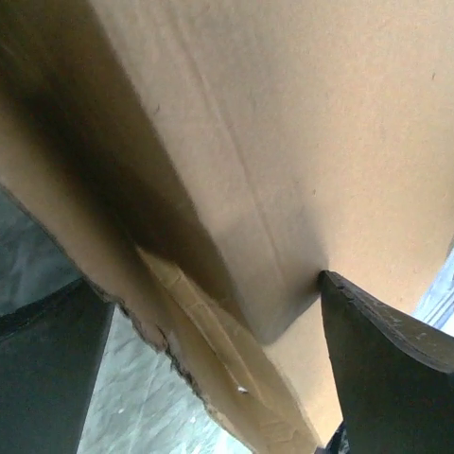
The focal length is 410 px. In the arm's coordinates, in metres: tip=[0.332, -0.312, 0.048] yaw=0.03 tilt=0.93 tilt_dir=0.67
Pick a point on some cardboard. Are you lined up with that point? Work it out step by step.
Cardboard: pixel (226, 139)
Going straight down, the gripper lands at: (215, 277)
Error right in the picture ≈ -0.023 m (measured parallel to the ground, though from here the point appears right of the landing spot)
Error up in the picture ≈ 0.057 m
Picture right, in the arm's axes = (cos(yaw), sin(yaw)) = (cos(0.03), sin(0.03)) = (1.000, 0.030)
Picture up, in the arm's axes = (-sin(yaw), cos(yaw)) = (-0.030, 1.000)
Move = error right × picture right + error up × picture up = -0.023 × (1.000, 0.030) + 0.057 × (-0.030, 1.000) = (-0.025, 0.056) m
Target = tip + move = (0.332, -0.312) + (-0.025, 0.056) = (0.307, -0.256) m
Length of the move = √((-0.025)² + 0.056²) = 0.061 m
Lined up (within 0.02 m)? 0.061 ≥ 0.02, so no
